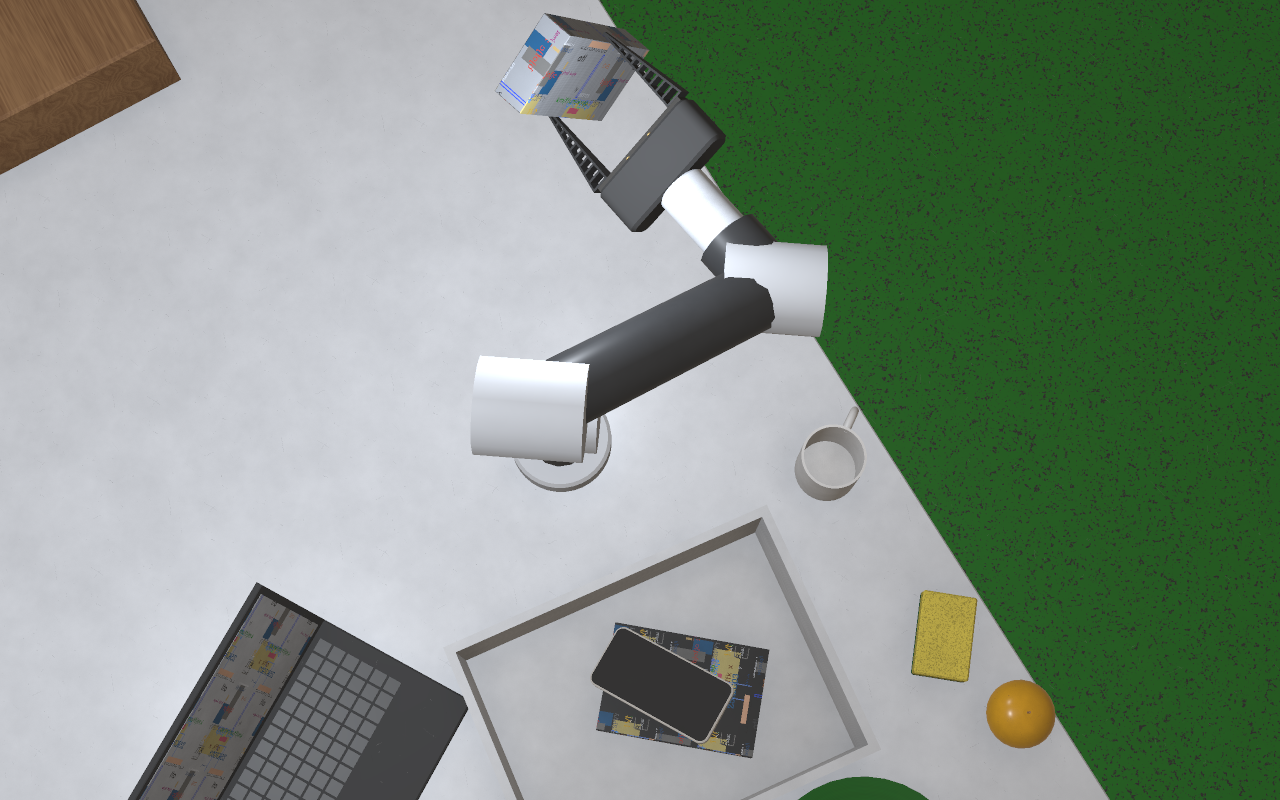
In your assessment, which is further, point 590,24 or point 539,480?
point 539,480

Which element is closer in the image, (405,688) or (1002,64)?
(405,688)

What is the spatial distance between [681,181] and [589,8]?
0.571m

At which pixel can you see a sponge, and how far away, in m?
(944,636), 1.937 m

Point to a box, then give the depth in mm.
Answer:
(569,69), 1684 mm

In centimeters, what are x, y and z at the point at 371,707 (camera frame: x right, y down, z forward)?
(-31.6, 36.2, 192.8)

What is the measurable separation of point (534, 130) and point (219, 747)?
85.3 centimetres

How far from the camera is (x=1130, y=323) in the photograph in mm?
2963

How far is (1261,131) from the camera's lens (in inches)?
120.08

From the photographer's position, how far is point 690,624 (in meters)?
1.961

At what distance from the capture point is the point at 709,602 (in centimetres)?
196.7

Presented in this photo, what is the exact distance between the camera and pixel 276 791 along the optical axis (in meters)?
1.905

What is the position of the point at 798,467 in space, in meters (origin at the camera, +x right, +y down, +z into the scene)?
(0.190, 0.081, 1.964)

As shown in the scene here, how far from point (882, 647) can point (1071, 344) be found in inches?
46.34

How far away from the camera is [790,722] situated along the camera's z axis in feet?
6.346

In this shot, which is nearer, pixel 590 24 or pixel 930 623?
pixel 590 24

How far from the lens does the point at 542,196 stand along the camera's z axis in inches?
82.26

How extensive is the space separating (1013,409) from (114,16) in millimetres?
1669

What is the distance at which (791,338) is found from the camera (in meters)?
2.047
